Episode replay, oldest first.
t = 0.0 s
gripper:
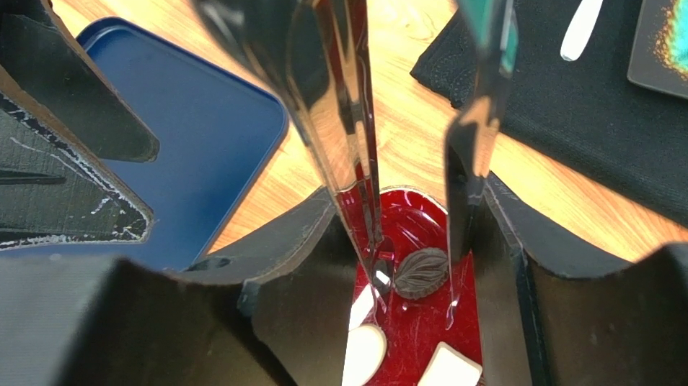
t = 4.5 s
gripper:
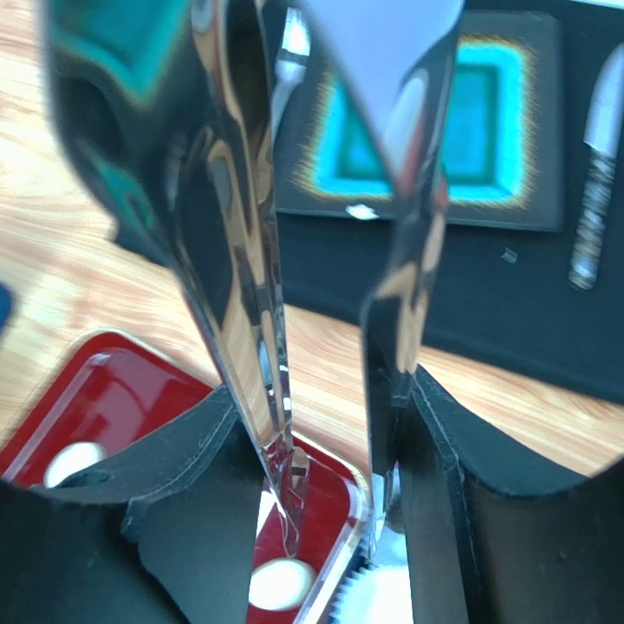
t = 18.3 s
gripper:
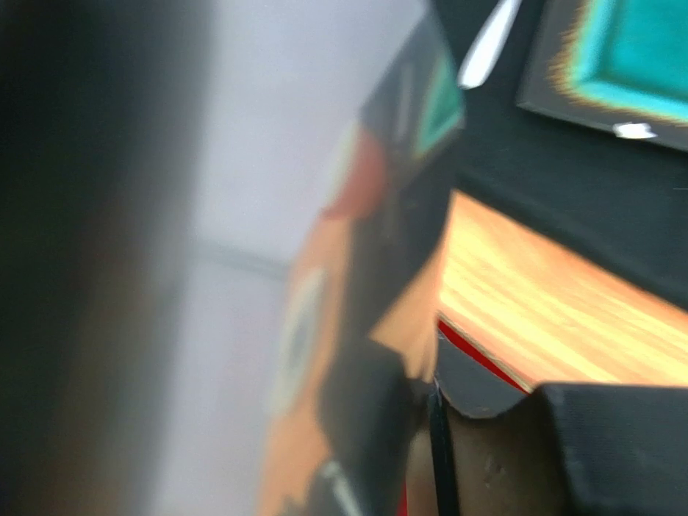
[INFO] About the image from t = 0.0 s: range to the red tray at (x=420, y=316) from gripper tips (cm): 14.6
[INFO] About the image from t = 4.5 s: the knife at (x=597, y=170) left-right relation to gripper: right
